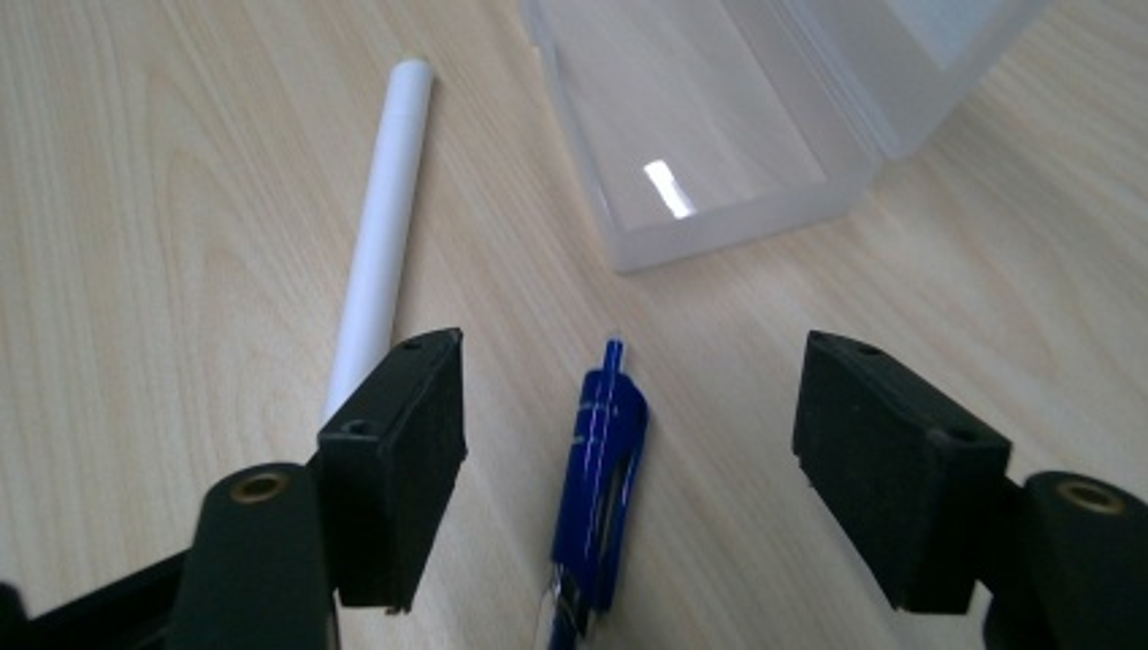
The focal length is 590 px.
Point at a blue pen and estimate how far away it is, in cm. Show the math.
Position in the image: (610, 404)
Edges: (565, 491), (626, 503)
Apparent span = √((626 − 565)² + (503 − 491)²) = 62 px
Real span ≈ 1.4 cm
Distance from the camera = focal length × real span ÷ apparent span = 590 × 1.4 ÷ 62 = 13.3 cm
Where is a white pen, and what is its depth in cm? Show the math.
Position in the image: (377, 266)
Edges: (357, 236), (405, 245)
Apparent span = √((405 − 357)² + (245 − 236)²) = 49 px
Real span ≈ 1.3 cm
Distance from the camera = focal length × real span ÷ apparent span = 590 × 1.3 ÷ 49 = 15.7 cm
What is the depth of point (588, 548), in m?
0.122
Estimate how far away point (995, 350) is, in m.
0.144
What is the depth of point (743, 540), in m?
0.128
